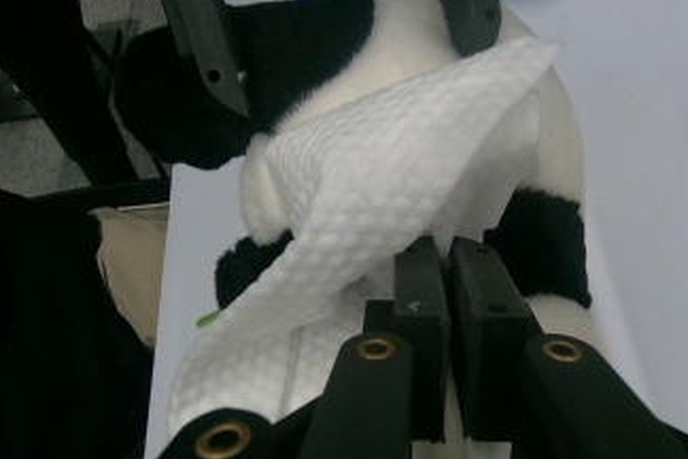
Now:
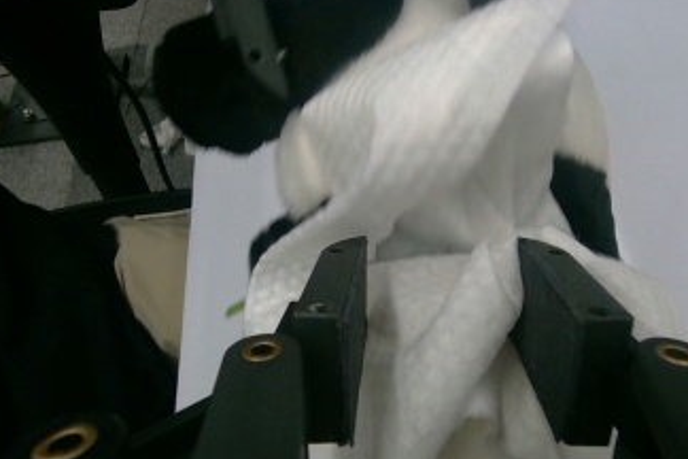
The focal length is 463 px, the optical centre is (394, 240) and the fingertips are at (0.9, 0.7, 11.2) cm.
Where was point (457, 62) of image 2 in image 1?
[416, 122]
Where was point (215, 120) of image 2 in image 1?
[180, 134]
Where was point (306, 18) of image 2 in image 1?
[273, 35]
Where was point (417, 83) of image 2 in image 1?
[371, 141]
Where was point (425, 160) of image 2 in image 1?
[369, 223]
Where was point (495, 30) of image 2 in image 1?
[462, 92]
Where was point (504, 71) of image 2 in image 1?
[463, 136]
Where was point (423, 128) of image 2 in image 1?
[369, 191]
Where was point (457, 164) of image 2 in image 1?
[403, 229]
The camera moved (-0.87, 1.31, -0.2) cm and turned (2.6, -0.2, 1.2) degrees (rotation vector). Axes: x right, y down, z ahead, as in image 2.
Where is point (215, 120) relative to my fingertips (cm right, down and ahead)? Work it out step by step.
Match in image 1: (180, 134)
Lens distortion: small
Corrected for the turn = (180, 134) rotated by (-2.6, 0.2, -1.2) degrees = (182, 160)
Parallax in y = 160 - 120 = 40 px
Pixels from centre = 160 - 240 = -80 px
Depth = (focal length * move down - pixels from centre * move ahead) / parallax = (463 * 1.31 - (-80) * (-0.2)) / 40 = (606.53 - 16) / 40 = 590.53 / 40 = 14.8 cm
Right of the camera = (x - centre x) * depth / focal length = (215 - 394) * 14.8 / 463 = -5.7 cm
Down from the camera = (y - centre y) * depth / focal length = (120 - 240) * 14.8 / 463 = -3.8 cm
From the fingertips = (right, down, depth) - fingertips = (-5.7, -3.8, 14.8) - (0.9, 0.7, 11.2) = (-6.6, -4.5, 3.6) cm
Would the fingertips close on that exact spot? no
